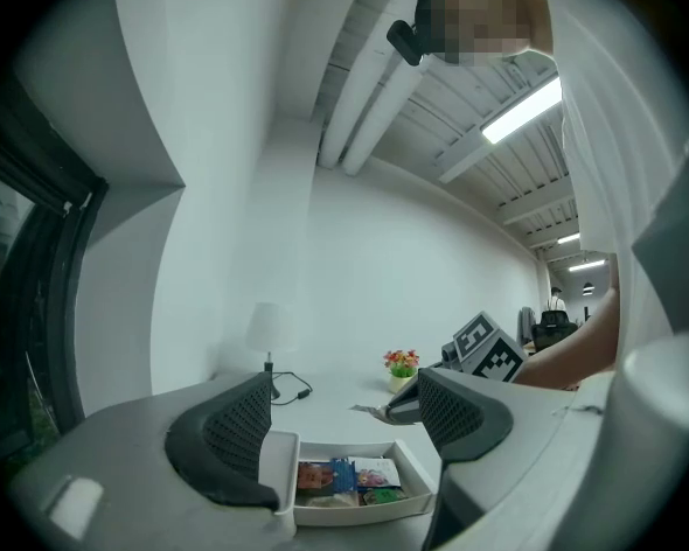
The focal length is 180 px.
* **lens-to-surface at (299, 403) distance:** 21.9 inches
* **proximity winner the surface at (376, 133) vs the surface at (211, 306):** the surface at (211, 306)
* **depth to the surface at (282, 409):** 19.5 inches
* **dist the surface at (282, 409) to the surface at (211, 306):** 19.6 inches
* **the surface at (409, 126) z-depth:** 57.3 inches
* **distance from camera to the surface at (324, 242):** 50.2 inches
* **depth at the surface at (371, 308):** 50.9 inches
